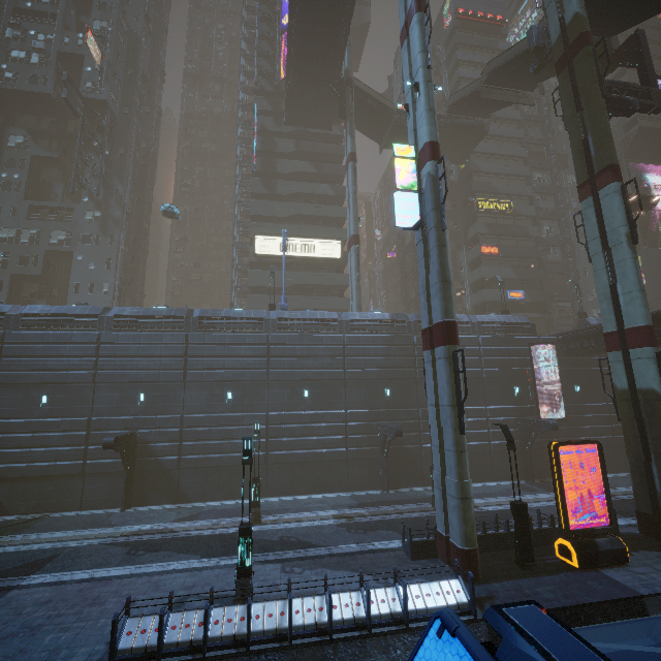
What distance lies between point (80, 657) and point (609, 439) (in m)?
37.1

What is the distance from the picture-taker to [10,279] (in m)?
36.8

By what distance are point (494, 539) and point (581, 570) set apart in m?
3.20

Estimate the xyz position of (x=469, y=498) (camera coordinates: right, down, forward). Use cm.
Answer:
(550, 665, 1309)

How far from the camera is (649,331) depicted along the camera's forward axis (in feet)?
53.4

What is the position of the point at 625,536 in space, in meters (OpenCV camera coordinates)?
(14.54, 10.16, 16.30)

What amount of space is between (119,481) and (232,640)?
17274 millimetres

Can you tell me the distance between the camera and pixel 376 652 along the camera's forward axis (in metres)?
9.78

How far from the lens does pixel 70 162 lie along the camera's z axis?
139ft

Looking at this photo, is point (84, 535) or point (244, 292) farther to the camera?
point (244, 292)

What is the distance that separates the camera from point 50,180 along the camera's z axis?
40938 mm

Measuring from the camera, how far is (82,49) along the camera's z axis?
4000 centimetres

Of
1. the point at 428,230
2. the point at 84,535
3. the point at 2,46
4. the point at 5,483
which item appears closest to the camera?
the point at 428,230

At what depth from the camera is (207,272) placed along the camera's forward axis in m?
63.8

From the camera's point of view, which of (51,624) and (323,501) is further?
(323,501)

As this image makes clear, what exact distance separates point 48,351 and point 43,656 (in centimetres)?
1950

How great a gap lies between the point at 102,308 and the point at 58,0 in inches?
1782

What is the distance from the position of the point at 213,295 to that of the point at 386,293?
32.7 metres

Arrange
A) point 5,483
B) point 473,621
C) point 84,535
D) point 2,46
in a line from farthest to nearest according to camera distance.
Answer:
point 2,46 → point 5,483 → point 84,535 → point 473,621

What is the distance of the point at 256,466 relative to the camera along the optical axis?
2403 centimetres

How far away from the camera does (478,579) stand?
41.1 feet

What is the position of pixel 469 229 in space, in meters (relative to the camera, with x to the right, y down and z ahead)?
(18.49, -13.41, 44.00)
